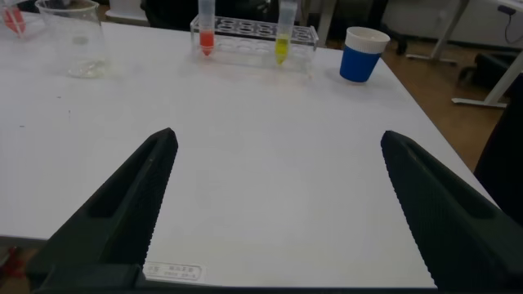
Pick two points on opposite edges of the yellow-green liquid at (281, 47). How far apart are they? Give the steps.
Actual size ~ 5.6 cm
Endpoints: (279, 64), (283, 35)
Apparent size = sqrt((283 - 279)**2 + (64 - 35)**2) = 29 px
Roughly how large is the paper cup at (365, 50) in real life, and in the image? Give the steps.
Actual size ~ 9.6 cm
Endpoints: (360, 81), (369, 28)
Apparent size = sqrt((369 - 360)**2 + (81 - 28)**2) = 54 px
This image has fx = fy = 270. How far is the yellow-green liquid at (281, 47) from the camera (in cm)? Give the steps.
Distance from the camera = focal length * actual size / apparent size = 270 * 5.6 / 29 = 52.1 cm
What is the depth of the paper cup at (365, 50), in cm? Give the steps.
Distance from the camera = focal length * actual size / apparent size = 270 * 9.6 / 54 = 48.0 cm
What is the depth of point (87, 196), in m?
0.265
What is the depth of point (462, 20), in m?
3.105
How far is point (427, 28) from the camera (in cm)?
315.3
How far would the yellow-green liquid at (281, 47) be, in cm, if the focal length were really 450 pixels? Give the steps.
Distance from the camera = focal length * actual size / apparent size = 450 * 5.6 / 29 = 86.9 cm
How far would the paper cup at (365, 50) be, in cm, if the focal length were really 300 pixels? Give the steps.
Distance from the camera = focal length * actual size / apparent size = 300 * 9.6 / 54 = 53.3 cm
